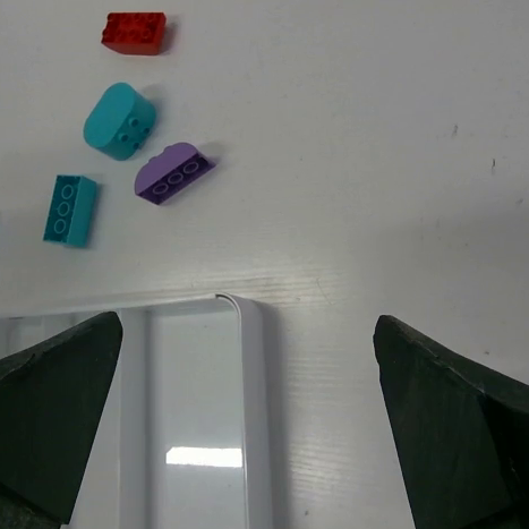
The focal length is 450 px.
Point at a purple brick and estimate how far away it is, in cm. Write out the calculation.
Pixel: (170, 170)
Endpoints: (137, 195), (198, 151)
Span in pixels = sqrt((198 - 137)^2 + (195 - 151)^2) = 75 px
True span: about 6.1 cm
Depth = focal length * true span / span in pixels = 450 * 6.1 / 75 = 36.6 cm
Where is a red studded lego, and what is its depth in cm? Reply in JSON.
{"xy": [130, 33], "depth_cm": 40.8}
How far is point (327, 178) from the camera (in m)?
0.337
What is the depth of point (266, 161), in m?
0.357
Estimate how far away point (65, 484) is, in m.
0.109
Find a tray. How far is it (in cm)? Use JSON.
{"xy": [178, 469], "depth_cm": 34.2}
